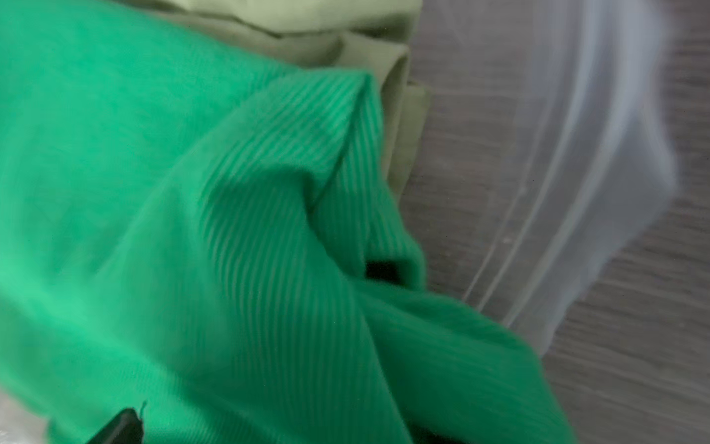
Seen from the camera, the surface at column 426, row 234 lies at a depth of 11.3 cm.
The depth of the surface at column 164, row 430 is 8.2 cm.
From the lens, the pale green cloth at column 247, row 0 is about 9.4 cm away.
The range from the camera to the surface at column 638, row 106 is 9.7 cm.
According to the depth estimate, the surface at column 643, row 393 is 10.2 cm from the camera.
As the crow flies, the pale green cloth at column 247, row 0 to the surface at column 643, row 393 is 14.8 cm.
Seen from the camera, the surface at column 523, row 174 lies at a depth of 10.4 cm.
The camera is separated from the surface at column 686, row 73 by 9.4 cm.
